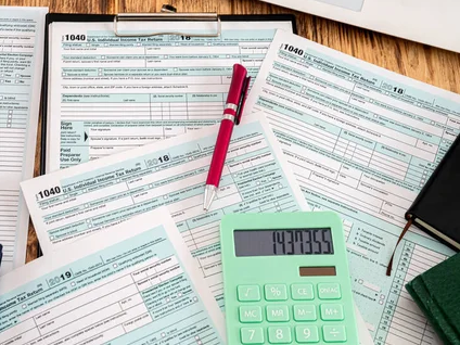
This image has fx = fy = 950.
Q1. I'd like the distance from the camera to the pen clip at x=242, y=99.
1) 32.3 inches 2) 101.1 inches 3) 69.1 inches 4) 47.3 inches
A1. 1)

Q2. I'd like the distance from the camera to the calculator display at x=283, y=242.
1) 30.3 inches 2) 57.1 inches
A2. 1)

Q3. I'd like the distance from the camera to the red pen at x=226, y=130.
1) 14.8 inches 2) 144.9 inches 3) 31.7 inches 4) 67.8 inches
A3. 3)

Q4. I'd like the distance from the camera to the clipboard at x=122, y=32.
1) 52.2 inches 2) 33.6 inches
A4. 2)

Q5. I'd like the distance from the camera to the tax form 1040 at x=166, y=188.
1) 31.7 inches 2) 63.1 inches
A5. 1)

